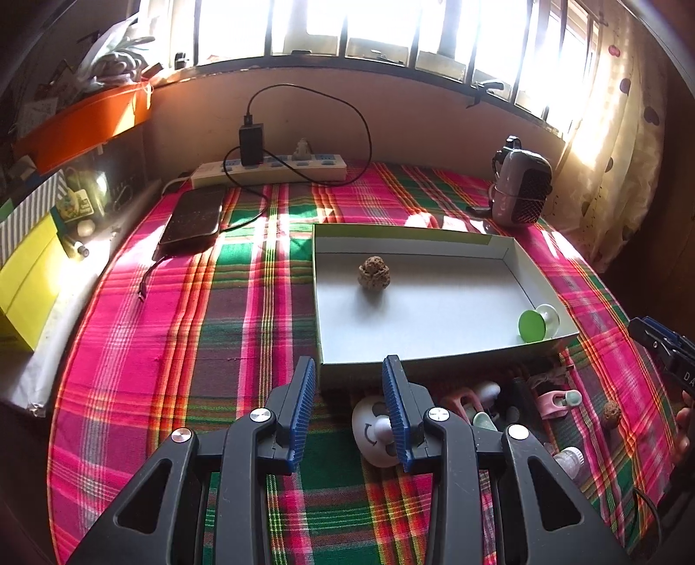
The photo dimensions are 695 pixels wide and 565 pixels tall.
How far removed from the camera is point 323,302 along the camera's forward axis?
221 mm

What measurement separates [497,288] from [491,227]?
15.5 cm

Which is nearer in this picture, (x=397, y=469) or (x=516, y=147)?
(x=397, y=469)

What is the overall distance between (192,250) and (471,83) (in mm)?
619

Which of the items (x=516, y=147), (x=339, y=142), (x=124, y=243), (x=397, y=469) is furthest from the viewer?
(x=339, y=142)

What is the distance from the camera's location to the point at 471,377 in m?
0.184

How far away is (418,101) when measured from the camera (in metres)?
0.424

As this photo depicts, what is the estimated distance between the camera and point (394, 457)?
0.427ft

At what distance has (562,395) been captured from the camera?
0.510ft

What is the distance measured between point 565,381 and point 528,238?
0.276 m

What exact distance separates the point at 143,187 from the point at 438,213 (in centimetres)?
54.0

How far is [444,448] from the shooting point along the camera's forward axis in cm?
6.3

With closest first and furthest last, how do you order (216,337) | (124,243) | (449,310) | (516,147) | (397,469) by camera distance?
1. (397,469)
2. (216,337)
3. (449,310)
4. (124,243)
5. (516,147)

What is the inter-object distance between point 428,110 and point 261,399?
1.882 feet

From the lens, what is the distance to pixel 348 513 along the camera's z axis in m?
0.116

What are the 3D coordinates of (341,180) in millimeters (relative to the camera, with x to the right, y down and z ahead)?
(-10, -187, 408)

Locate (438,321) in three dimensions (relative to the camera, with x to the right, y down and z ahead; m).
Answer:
(0.079, 0.023, 0.222)

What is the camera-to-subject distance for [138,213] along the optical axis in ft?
1.048

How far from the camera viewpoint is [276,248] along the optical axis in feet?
0.878

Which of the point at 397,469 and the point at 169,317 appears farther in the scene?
the point at 169,317

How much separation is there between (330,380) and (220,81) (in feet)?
1.709

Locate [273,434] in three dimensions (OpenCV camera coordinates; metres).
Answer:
(-0.023, 0.044, 0.074)

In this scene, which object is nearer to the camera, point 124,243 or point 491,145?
point 124,243
